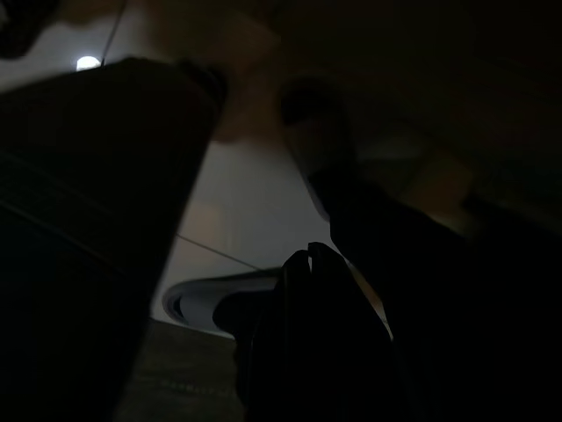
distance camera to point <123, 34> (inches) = 19.0
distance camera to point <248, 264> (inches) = 26.4
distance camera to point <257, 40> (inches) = 19.5
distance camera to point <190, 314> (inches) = 26.0
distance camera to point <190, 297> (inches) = 26.0
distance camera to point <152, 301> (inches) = 4.7
